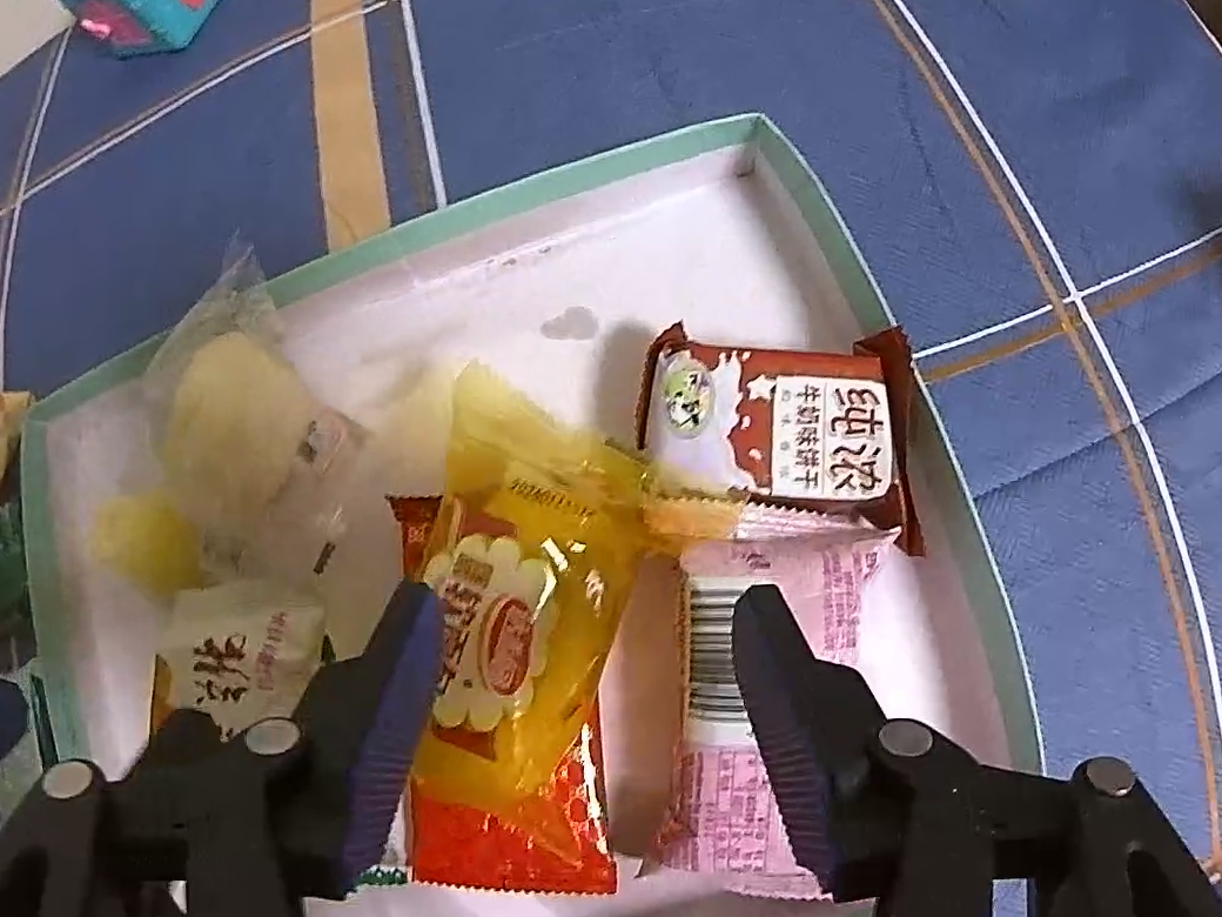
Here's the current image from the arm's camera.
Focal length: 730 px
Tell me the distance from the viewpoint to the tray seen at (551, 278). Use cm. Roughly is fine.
I'd estimate 23 cm.

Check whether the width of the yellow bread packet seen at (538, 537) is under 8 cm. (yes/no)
yes

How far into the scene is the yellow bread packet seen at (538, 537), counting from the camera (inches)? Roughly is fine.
About 6 in from the camera.

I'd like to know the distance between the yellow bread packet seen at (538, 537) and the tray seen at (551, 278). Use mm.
My estimate is 109 mm.

